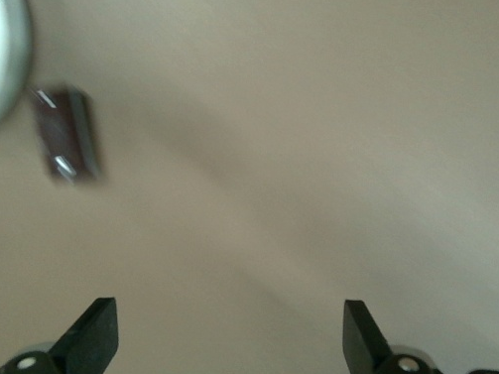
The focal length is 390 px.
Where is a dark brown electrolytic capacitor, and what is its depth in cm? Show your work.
Location: (60, 106)
Edges: (57, 87), (73, 180)
Apparent size = sqrt((73 - 57)**2 + (180 - 87)**2) = 94 px
Physical size ~ 6.4 cm
Depth = focal length * physical size / apparent size = 390 * 6.4 / 94 = 26.6 cm
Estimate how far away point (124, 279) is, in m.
0.297
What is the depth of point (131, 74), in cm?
26.8
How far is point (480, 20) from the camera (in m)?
0.257
